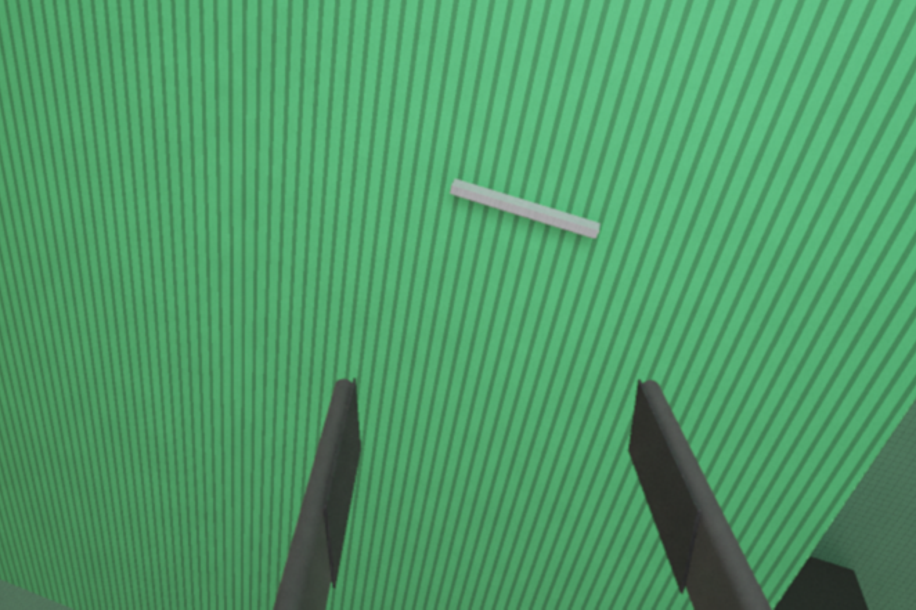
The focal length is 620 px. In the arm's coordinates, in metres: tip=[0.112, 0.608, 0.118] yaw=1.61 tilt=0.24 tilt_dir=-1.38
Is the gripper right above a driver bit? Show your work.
Driver bit: at (525, 209)
Spot straight below the gripper: (564, 144)
Offset right in the image: about -0.017 m
Offset up in the image: about -0.036 m
Image right, in the arm's axes = (cos(yaw), sin(yaw)) = (cos(1.61), sin(1.61)) = (-0.039, 0.999)
Image up, in the arm's axes = (-sin(yaw), cos(yaw)) = (-0.999, -0.039)
Move = offset right * image right + offset up * image up = -0.017 * (-0.039, 0.999) + (-0.036) * (-0.999, -0.039) = (0.037, -0.016) m
Target = tip + move = (0.112, 0.608) + (0.037, -0.016) = (0.149, 0.592) m
Distance to move = sqrt(0.037^2 + (-0.016)^2) = 0.040 m
Lined up (within 0.02 m)? 0.040 >= 0.02, so no
